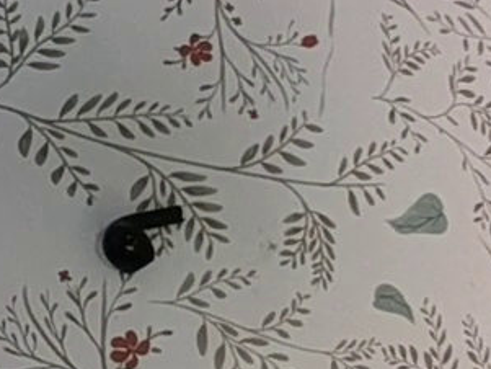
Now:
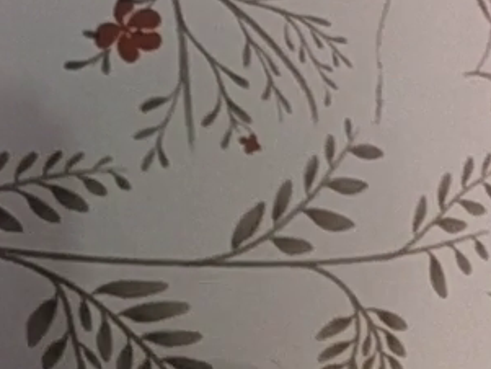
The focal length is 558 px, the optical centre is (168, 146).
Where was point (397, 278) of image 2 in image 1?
[329, 198]
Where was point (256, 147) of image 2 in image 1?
[256, 116]
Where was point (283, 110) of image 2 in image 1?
[270, 100]
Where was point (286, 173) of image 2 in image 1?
[270, 132]
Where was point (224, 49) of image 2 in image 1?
[243, 67]
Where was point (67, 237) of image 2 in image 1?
[157, 145]
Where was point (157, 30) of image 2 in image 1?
[210, 52]
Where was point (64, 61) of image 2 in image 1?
[163, 59]
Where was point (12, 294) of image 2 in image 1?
[124, 171]
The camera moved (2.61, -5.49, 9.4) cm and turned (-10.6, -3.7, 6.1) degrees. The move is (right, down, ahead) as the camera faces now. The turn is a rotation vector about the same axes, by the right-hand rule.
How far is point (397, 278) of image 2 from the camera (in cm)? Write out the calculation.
In image 1: (329, 198)
Lens distortion: too large to triangulate
Depth: about 11.2 cm
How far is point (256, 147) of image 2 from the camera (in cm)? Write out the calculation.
In image 1: (256, 116)
Lens distortion: small
Without the rotation = (256, 116) rotated by (10.6, 3.7, -6.1) degrees = (287, -2)
Disparity in y = -2 - 147 = -149 px
Pixels from centre = -2 - 146 = -148 px
Depth = (focal length * move down - pixels from centre * move ahead) / disparity = (558 * (-5.49) - (-148) * 9.4) / (-149) = (-3063.42 - (-1391.2)) / (-149) = -1672.22 / (-149) = 11.2 cm
